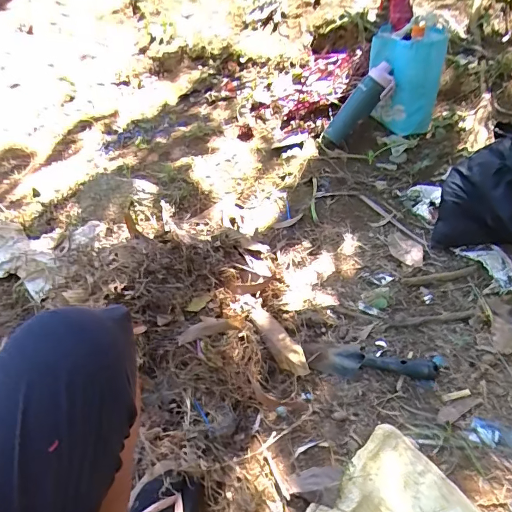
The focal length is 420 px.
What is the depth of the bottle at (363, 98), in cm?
110.7
